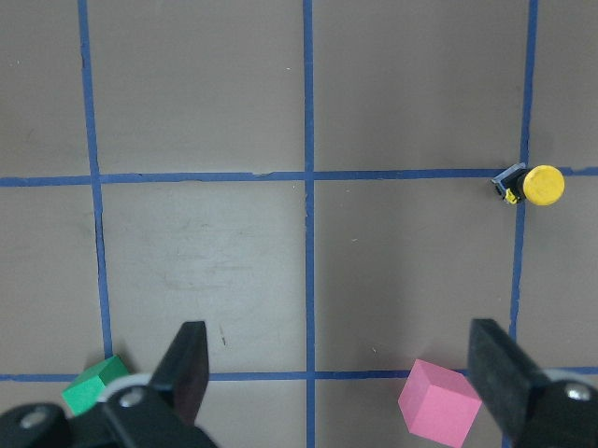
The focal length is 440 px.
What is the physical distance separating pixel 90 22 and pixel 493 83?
43.7 cm

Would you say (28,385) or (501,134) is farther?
(28,385)

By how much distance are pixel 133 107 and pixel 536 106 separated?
0.441 m

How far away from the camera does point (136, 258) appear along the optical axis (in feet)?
1.640

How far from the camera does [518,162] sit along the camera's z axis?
19.12 inches

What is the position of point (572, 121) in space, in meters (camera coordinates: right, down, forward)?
(0.292, -0.111, 0.479)

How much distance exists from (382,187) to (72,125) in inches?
13.72

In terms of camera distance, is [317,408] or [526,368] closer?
[526,368]

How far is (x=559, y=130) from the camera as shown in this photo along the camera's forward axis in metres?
0.481

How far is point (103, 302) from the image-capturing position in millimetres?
507

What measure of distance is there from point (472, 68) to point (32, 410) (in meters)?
0.492

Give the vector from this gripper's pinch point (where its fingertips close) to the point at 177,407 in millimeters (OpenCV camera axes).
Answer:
(-44, 8, -48)

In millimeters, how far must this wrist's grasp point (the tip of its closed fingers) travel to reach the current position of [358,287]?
351

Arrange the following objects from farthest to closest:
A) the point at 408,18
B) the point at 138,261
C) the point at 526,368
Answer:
the point at 138,261 > the point at 408,18 > the point at 526,368

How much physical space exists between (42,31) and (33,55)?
0.028m

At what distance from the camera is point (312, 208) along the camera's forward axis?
1.614 feet

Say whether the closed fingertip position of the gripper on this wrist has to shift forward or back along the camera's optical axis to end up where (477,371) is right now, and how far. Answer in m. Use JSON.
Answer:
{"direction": "back", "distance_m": 0.021}

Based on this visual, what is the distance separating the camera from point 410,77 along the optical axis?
0.472 m

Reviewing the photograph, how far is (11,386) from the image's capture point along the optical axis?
1.711ft

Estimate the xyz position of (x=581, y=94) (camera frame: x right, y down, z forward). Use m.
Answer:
(0.300, -0.140, 0.475)

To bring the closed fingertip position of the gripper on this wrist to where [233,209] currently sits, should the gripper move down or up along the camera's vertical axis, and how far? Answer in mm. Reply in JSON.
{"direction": "up", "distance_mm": 53}

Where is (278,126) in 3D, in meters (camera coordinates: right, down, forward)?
(-0.031, -0.105, 0.479)

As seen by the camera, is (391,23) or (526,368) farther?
(391,23)

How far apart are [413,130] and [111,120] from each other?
331mm

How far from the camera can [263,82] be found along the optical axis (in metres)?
0.472

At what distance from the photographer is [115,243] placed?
0.497 m

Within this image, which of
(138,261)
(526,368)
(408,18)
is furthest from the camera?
(138,261)
